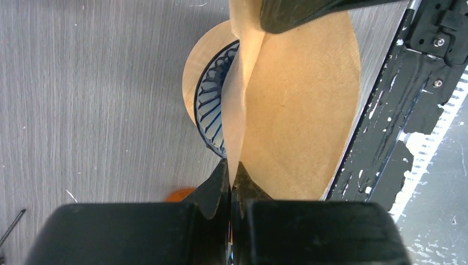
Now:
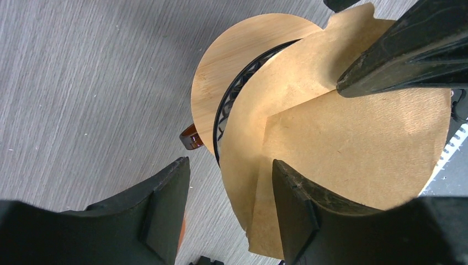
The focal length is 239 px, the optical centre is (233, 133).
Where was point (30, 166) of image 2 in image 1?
[94, 182]
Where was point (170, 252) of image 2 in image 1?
on the gripper
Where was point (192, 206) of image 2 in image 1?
hidden
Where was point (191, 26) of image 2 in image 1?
[185, 47]
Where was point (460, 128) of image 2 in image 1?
[467, 71]
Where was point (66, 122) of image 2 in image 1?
[111, 145]
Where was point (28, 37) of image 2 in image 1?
[72, 88]
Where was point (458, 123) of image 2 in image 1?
[462, 67]
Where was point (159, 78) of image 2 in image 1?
[171, 94]
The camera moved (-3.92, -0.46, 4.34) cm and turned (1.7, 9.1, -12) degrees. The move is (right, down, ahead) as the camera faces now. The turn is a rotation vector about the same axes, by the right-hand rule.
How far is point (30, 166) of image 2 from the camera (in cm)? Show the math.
Match in image 1: (94, 182)
Lens distortion: small
Corrected for the turn = (94, 182) rotated by (-1.7, -9.1, 12) degrees = (27, 158)
Disparity in y = 158 - 166 = -8 px, too small to triangulate
Depth by eye: about 26.0 cm
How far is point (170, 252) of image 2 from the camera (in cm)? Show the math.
Match in image 1: it moves with the camera, so can't triangulate
Depth by eye: about 10.5 cm
